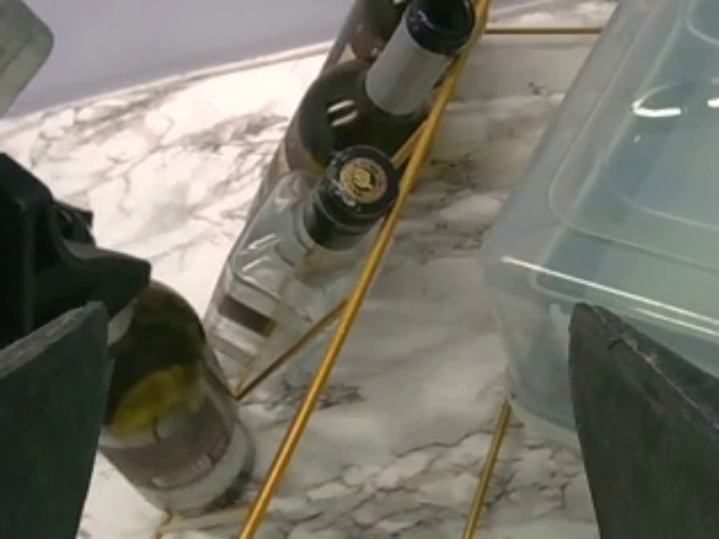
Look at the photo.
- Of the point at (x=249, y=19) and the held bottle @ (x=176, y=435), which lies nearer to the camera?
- The held bottle @ (x=176, y=435) is the nearer one.
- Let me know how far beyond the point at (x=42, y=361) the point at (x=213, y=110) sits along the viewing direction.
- 0.665m, approximately.
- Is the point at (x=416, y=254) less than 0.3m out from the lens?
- no
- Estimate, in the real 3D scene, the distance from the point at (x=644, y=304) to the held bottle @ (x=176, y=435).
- About 0.234m, straight-line.
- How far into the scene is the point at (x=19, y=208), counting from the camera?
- The point at (x=19, y=208) sits about 0.235m away.
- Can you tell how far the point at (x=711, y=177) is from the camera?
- I'd say 0.302m.
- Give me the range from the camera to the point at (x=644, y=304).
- Close to 0.290m.
